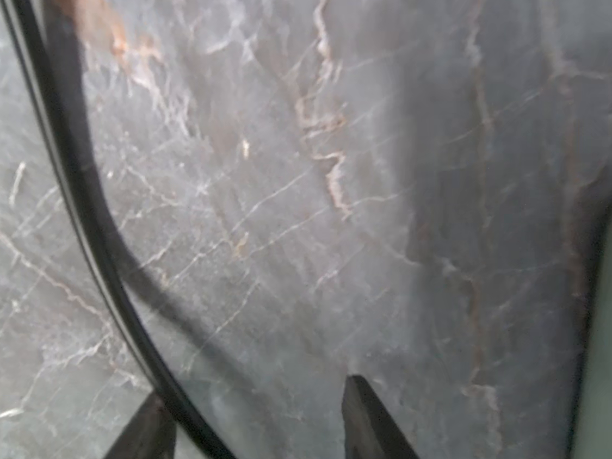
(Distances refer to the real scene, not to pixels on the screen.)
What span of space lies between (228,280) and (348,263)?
32 mm

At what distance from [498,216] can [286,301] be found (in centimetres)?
6.3

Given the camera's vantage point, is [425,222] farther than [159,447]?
Yes

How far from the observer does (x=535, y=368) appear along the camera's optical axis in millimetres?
140

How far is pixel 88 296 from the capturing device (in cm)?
7.9

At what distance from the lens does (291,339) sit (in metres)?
0.10

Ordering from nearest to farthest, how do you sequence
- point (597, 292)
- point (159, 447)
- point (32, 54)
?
point (32, 54) < point (159, 447) < point (597, 292)

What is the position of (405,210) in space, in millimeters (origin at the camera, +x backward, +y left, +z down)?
(-100, -25, -5)

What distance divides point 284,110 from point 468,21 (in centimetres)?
4.7

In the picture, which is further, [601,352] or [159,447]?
[601,352]

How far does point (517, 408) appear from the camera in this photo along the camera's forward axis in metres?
0.14

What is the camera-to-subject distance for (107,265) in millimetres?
78

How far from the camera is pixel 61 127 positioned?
0.07 meters

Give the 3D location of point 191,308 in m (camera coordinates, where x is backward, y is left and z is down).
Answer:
(-0.089, 0.029, 0.018)

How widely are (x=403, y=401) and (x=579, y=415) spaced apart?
0.07 metres

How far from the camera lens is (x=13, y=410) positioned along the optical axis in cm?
8.2

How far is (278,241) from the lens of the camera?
0.09m

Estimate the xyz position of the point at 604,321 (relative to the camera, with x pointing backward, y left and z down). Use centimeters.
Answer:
(-12.4, -8.6, 2.5)

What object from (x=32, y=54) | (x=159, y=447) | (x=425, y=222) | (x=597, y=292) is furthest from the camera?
(x=597, y=292)

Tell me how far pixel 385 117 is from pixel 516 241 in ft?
0.19

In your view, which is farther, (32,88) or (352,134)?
(352,134)

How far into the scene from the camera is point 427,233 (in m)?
0.10

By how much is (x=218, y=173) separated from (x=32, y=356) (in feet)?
0.20
